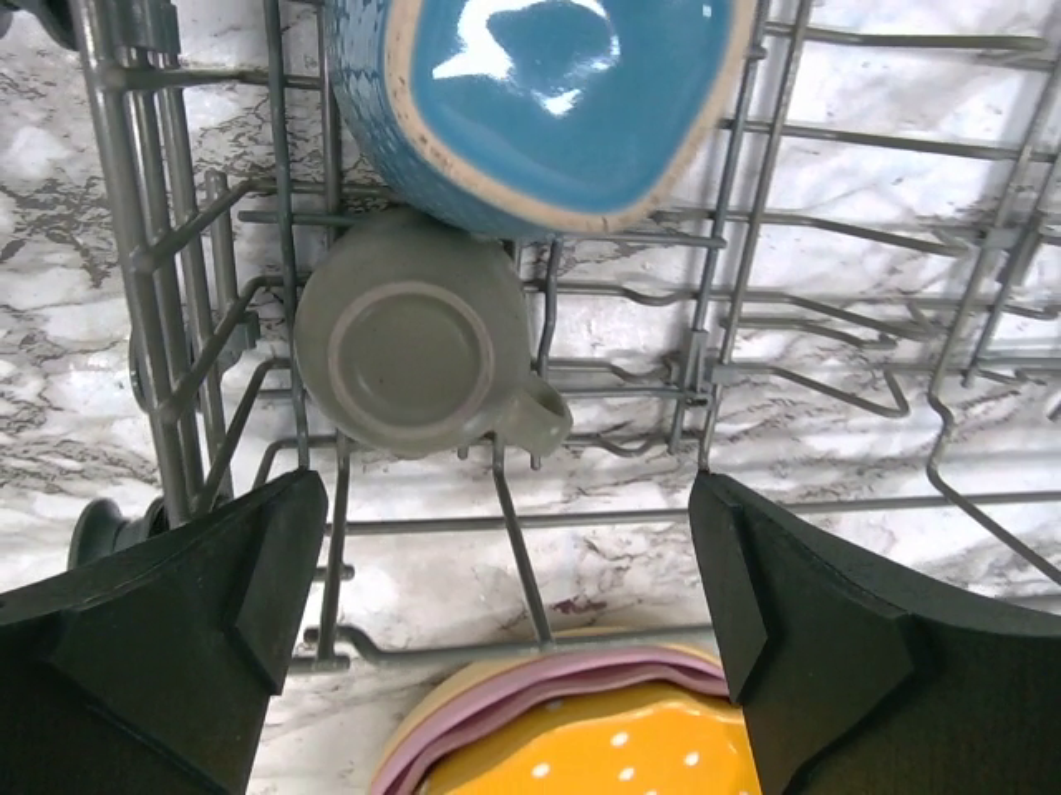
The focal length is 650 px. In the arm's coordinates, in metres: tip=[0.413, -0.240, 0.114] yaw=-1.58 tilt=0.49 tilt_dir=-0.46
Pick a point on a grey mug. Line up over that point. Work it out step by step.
Grey mug: at (410, 323)
Where the gripper would land: (486, 432)
Gap right in the image ≈ -0.018 m
Gap up in the image ≈ 0.033 m
Image right, in the arm's axes = (cos(yaw), sin(yaw)) = (cos(-1.58), sin(-1.58)) = (-0.009, -1.000)
Image up, in the arm's axes = (-sin(yaw), cos(yaw)) = (1.000, -0.009)
Move = gap right × image right + gap up × image up = -0.018 × (-0.009, -1.000) + 0.033 × (1.000, -0.009) = (0.033, 0.018) m
New position = tip + move = (0.413, -0.240) + (0.033, 0.018) = (0.446, -0.222) m
Distance to move = √(0.033² + 0.018²) = 0.038 m
Already lined up (within 0.02 m)? 0.038 ≥ 0.02, so no
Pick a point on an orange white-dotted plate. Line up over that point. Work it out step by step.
Orange white-dotted plate: at (650, 737)
Where the gripper would land: (486, 432)
Gap right in the image ≈ 0.071 m
Gap up in the image ≈ -0.169 m
Image right, in the arm's axes = (cos(yaw), sin(yaw)) = (cos(-1.58), sin(-1.58)) = (-0.009, -1.000)
Image up, in the arm's axes = (-sin(yaw), cos(yaw)) = (1.000, -0.009)
Move = gap right × image right + gap up × image up = 0.071 × (-0.009, -1.000) + (-0.169) × (1.000, -0.009) = (-0.170, -0.069) m
New position = tip + move = (0.413, -0.240) + (-0.170, -0.069) = (0.243, -0.309) m
Distance to move = √((-0.170)² + (-0.069)²) = 0.183 m
Already lined up (within 0.02 m)? 0.183 ≥ 0.02, so no
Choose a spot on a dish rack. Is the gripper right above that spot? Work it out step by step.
Dish rack: at (126, 42)
Where the gripper would land: (486, 432)
Gap right in the image ≈ -0.060 m
Gap up in the image ≈ 0.089 m
Image right, in the arm's axes = (cos(yaw), sin(yaw)) = (cos(-1.58), sin(-1.58)) = (-0.009, -1.000)
Image up, in the arm's axes = (-sin(yaw), cos(yaw)) = (1.000, -0.009)
Move = gap right × image right + gap up × image up = -0.060 × (-0.009, -1.000) + 0.089 × (1.000, -0.009) = (0.090, 0.059) m
New position = tip + move = (0.413, -0.240) + (0.090, 0.059) = (0.503, -0.181) m
Distance to move = √(0.090² + 0.059²) = 0.108 m
Lined up (within 0.02 m)? 0.108 ≥ 0.02, so no
